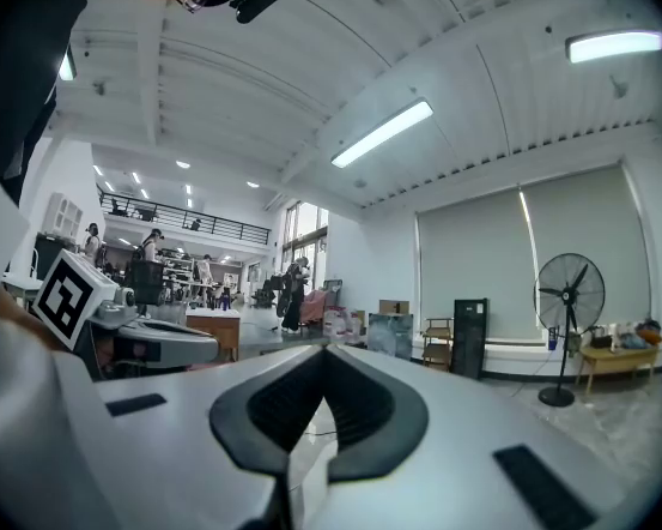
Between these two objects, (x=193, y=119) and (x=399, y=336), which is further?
(x=399, y=336)

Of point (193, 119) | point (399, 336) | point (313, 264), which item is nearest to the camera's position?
point (193, 119)

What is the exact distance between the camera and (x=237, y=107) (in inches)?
56.31

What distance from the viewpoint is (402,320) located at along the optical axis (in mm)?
2536

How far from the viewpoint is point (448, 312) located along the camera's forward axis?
2.540m

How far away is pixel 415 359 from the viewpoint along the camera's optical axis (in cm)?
260.9

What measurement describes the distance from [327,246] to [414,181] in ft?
9.069

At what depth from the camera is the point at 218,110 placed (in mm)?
1423

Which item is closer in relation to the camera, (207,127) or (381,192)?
(207,127)

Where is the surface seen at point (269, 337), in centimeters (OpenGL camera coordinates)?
(-101.8, -122.4, -282.9)

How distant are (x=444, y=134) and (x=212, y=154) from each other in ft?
10.089

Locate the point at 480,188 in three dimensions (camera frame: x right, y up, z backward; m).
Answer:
(2.308, 1.149, -2.194)

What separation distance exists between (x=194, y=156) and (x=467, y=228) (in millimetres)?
4167

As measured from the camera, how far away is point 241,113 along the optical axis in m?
1.516

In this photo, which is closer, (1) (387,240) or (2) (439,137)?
(2) (439,137)

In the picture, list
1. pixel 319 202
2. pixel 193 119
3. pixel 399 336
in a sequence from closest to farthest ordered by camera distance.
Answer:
pixel 193 119 < pixel 399 336 < pixel 319 202

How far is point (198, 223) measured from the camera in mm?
6867

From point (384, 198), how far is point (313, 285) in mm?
3512

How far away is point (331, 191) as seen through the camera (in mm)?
3291

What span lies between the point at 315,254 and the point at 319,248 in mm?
256

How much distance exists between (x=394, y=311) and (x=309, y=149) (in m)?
2.806

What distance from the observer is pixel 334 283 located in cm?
409.6

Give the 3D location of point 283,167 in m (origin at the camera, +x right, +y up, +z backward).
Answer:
(-0.751, 1.543, -2.579)
